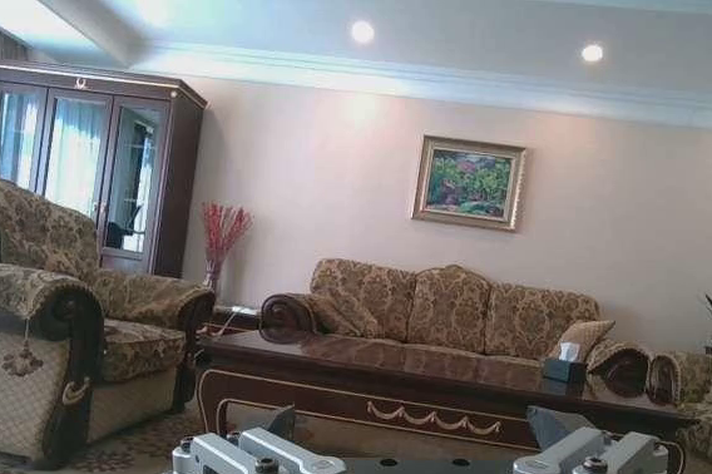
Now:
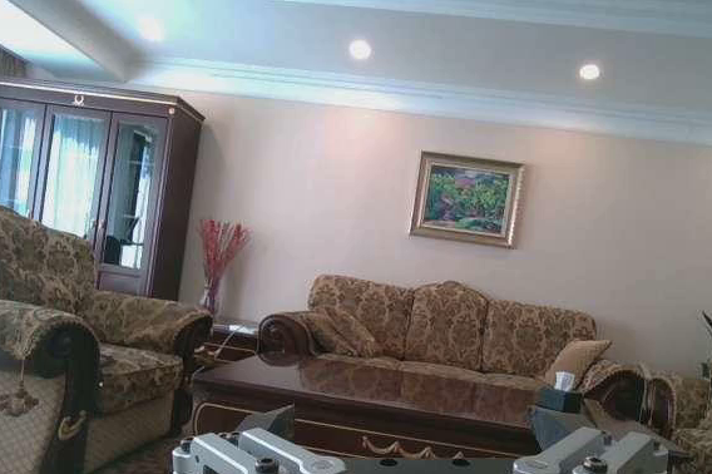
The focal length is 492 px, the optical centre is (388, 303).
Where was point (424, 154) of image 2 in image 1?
[426, 138]
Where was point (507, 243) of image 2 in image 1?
[509, 227]
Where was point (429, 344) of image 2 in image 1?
[431, 326]
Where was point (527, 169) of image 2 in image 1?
[529, 153]
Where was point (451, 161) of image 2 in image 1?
[454, 145]
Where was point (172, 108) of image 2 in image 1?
[174, 91]
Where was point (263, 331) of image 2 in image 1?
[266, 311]
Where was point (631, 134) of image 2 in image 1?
[633, 118]
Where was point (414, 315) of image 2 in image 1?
[416, 298]
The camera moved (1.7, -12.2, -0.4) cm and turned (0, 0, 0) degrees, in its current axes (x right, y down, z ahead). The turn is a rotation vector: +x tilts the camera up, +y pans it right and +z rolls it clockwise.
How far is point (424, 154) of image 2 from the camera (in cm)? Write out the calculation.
Same point in image 1: (426, 138)
Lens distortion: small
Corrected for the turn = (426, 138) rotated by (0, 0, 0) degrees = (426, 138)
Disparity in y = 138 − 154 = -16 px
Pixels from centre = 138 − 303 = -165 px
Depth = (focal length × move down − pixels from centre × move ahead) ÷ disparity = (492 × (-12.2) − (-165) × (-0.4)) ÷ (-16) = (-6002.4 − 66) ÷ (-16) = -6068.4 ÷ (-16) = 379.3 cm
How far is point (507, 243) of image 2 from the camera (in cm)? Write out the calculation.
Same point in image 1: (509, 227)
Lens distortion: small
Corrected for the turn = (509, 227) rotated by (0, 0, 0) degrees = (509, 227)
Disparity in y = 227 − 243 = -16 px
Pixels from centre = 227 − 303 = -76 px
Depth = (focal length × move down − pixels from centre × move ahead) ÷ disparity = (492 × (-12.2) − (-76) × (-0.4)) ÷ (-16) = (-6002.4 − 30.4) ÷ (-16) = -6032.8 ÷ (-16) = 377.1 cm
